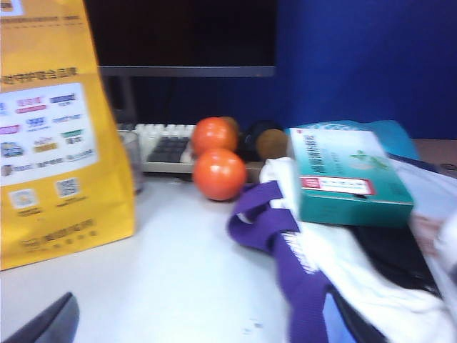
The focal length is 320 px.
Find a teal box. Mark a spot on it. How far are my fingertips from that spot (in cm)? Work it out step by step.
Where the fingertips would meet: pixel (202, 297), depth ≈ 9.6 cm
Teal box: pixel (345, 176), depth ≈ 34.2 cm
Forward = object depth - fingertip depth = 34.2 - 9.6 = 24.6 cm
Right of the fingertips ≈ 12.8 cm
Down from the fingertips ≈ -3.1 cm
Distance = √(forward² + right² + down²) = √(24.6² + 12.8² + (-3.1)²) = 27.9 cm
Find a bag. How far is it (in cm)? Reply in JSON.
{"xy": [58, 135], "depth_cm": 31.7}
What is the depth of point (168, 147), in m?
0.574
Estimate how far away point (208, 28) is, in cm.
48.3
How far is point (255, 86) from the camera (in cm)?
63.0
